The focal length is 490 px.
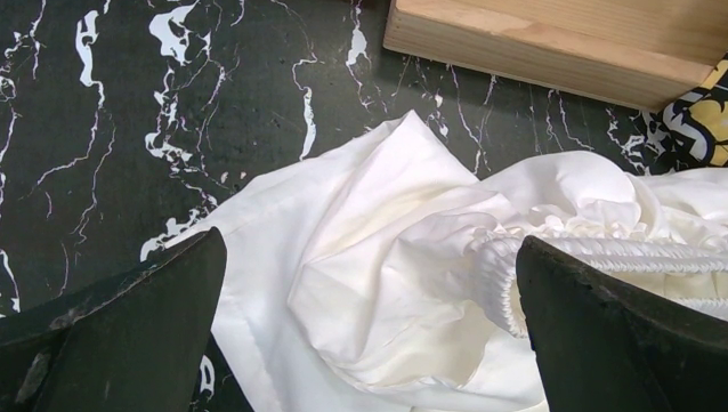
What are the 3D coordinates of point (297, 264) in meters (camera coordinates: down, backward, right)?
(0.035, -0.298, -0.040)

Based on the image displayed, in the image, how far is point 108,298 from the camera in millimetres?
93

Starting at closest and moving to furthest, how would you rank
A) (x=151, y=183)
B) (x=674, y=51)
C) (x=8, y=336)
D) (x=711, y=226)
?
(x=8, y=336), (x=711, y=226), (x=151, y=183), (x=674, y=51)

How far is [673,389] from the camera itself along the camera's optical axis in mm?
71

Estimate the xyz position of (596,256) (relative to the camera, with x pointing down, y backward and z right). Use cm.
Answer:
(2.2, -21.6, 10.2)

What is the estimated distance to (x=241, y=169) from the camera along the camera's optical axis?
12.57 inches

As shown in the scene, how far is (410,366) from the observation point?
259 millimetres

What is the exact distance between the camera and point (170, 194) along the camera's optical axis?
1.022ft

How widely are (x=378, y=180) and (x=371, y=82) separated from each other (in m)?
0.08

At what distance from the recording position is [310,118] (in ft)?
1.08

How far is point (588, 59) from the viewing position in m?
0.31

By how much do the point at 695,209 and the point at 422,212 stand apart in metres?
0.16

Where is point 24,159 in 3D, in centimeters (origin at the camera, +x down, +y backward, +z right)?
(-2.9, -30.4, -20.9)

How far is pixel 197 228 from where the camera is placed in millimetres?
307

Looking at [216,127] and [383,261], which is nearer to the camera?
[383,261]

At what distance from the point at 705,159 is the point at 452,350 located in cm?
23.3

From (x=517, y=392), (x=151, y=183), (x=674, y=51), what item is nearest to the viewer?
(x=517, y=392)

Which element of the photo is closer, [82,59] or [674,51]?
[82,59]

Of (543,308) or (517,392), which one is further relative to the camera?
(517,392)

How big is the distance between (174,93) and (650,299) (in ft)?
0.99

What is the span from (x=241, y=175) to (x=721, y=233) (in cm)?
28.3

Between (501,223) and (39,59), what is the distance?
302 mm

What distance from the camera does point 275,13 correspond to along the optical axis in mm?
336
